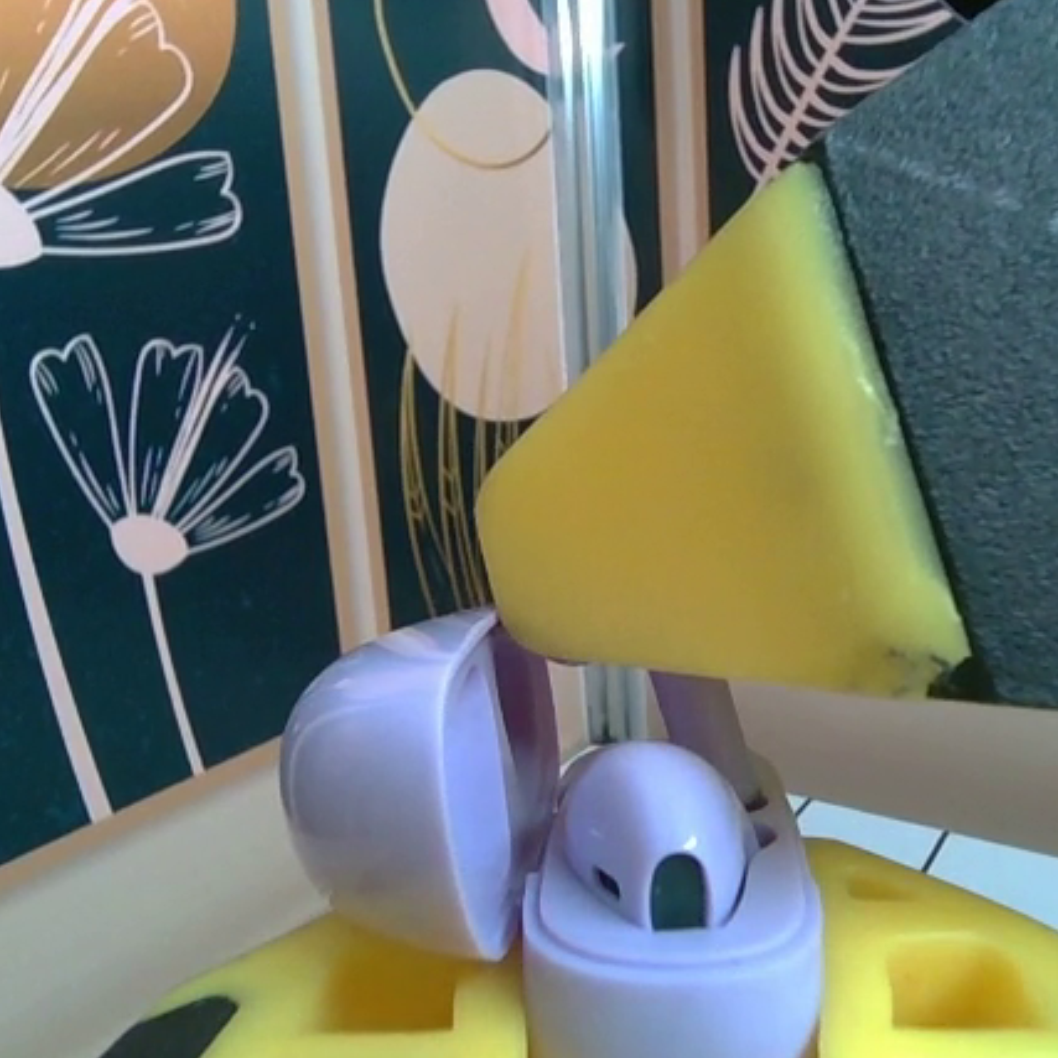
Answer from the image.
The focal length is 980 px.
What's the grasp width for the earbud located at <652, 826>? That'd be about 1.4 centimetres.
Let me know the depth of the earbud located at <652, 826>. Close to 6.5 centimetres.
